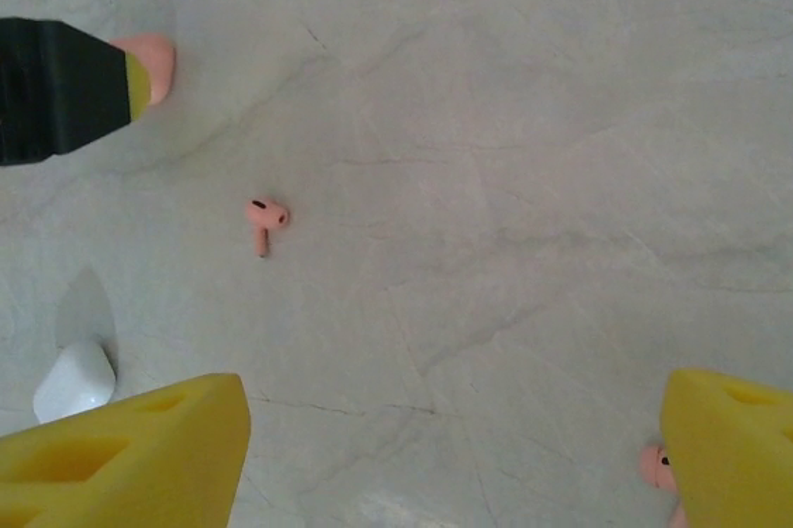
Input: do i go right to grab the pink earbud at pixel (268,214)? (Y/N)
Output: N.
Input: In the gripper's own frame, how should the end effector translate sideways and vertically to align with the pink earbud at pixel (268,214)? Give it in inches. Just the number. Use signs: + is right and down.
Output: -3.7, 2.5
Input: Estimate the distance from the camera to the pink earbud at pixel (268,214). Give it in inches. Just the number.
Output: 11.2
